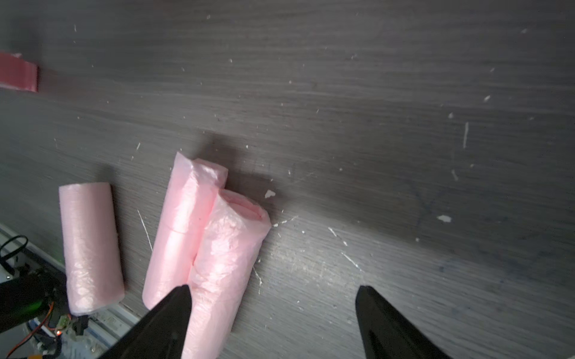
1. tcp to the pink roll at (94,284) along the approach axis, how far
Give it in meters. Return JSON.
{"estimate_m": 0.098}
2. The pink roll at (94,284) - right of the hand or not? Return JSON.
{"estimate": false}
